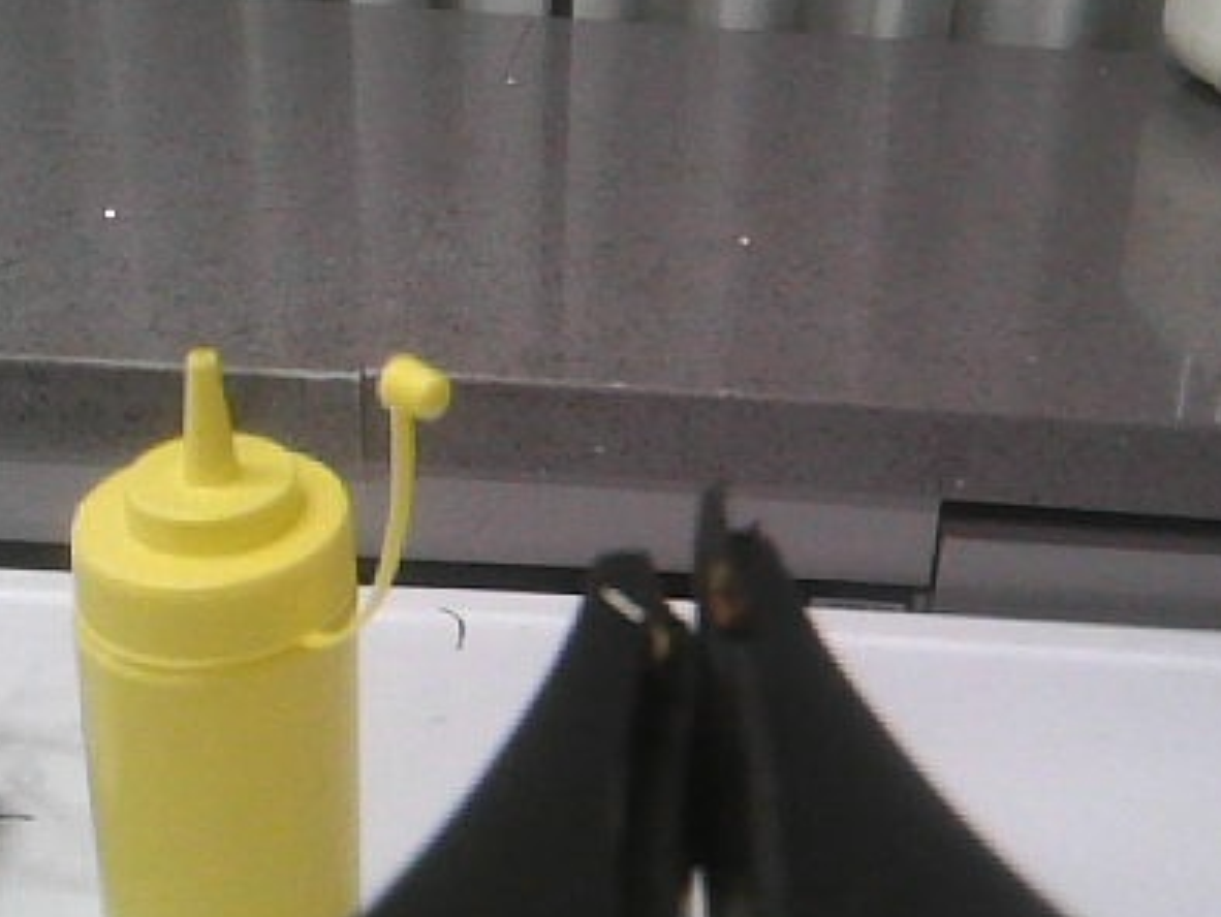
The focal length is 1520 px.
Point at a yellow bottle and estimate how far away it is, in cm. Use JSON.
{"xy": [212, 552], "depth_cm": 33.3}
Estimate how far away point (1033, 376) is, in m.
0.607
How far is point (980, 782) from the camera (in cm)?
52.2
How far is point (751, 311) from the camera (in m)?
0.649
